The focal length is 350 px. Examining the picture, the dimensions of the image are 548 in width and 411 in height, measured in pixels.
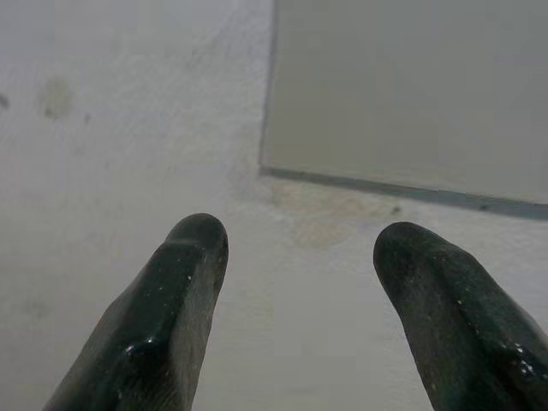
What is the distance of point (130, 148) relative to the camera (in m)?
0.233

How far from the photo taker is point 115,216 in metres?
0.257

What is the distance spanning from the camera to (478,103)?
0.189m

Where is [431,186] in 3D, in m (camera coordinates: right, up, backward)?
(0.095, 0.011, -0.212)

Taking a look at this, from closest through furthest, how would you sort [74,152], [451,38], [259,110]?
[451,38], [259,110], [74,152]

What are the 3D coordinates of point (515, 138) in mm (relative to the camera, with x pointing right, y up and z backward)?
(134, 37, -193)

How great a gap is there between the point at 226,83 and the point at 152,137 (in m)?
0.062

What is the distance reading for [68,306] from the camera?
0.994 ft

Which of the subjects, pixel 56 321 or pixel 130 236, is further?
pixel 56 321

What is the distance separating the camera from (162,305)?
6.2cm

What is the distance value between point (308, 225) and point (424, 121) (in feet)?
0.319

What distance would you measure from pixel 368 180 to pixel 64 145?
0.207m

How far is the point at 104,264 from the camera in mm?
278

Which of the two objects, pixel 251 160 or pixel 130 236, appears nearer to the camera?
pixel 251 160

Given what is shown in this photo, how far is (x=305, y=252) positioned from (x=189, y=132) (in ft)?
0.372

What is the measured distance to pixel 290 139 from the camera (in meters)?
0.214

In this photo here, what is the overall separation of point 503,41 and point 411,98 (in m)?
0.050

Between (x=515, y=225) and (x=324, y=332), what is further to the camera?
(x=324, y=332)

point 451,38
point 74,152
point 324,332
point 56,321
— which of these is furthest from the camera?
point 56,321

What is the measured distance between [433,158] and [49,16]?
0.798 feet

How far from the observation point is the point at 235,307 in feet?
0.909

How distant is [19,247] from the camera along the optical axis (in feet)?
0.921

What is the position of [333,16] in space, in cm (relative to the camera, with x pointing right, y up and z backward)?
(3.0, 9.9, -18.2)
